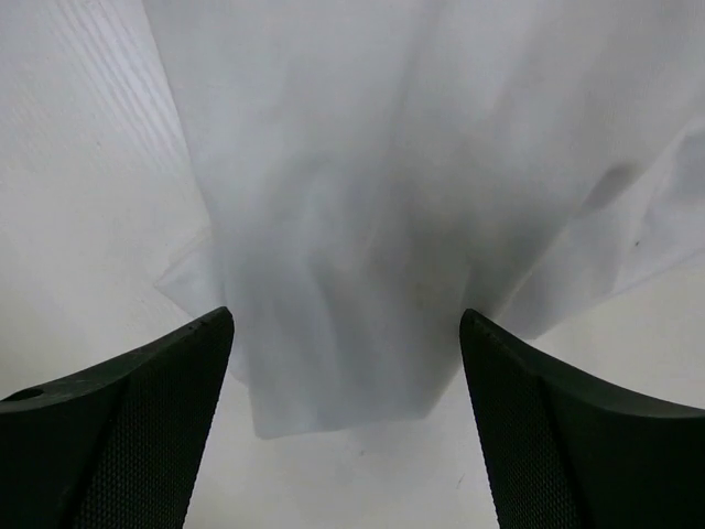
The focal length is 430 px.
Q1. distance from camera to point (x=555, y=127) in centimetres?
A1. 18

Q2. distance from camera to point (x=72, y=273) in centimetres?
A2. 22

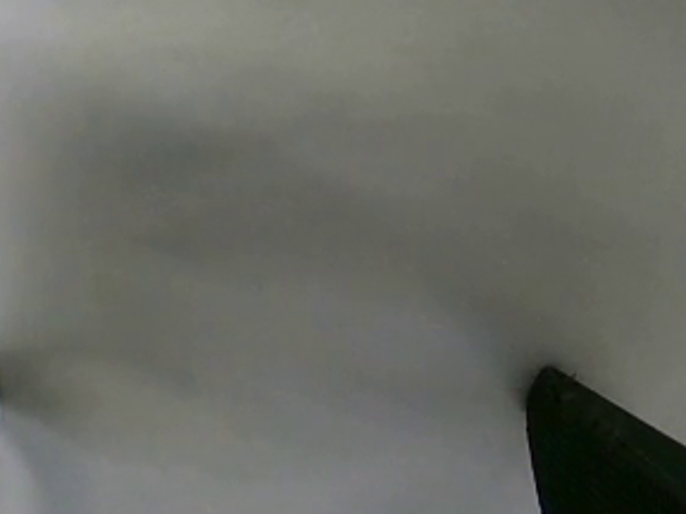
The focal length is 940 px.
Q3. distance from camera to point (x=613, y=193) in centimetres?
A3. 14

Q4. distance from camera to point (x=51, y=284) in centimetres?
A4. 14

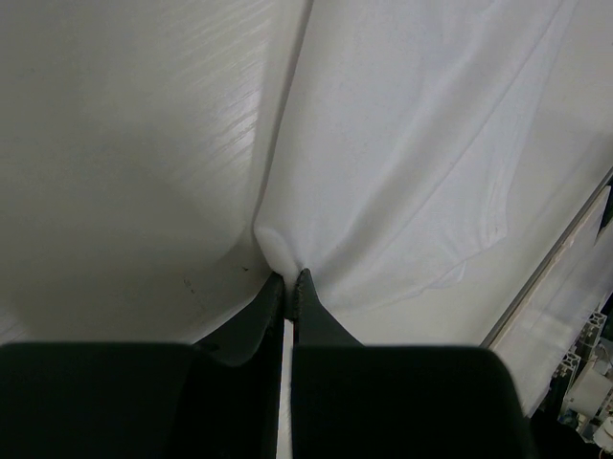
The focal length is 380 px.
Q5. distance from camera to point (x=392, y=387) in centimetres?
A5. 3

Q6. distance from camera to point (x=573, y=249) in centimetres?
A6. 45

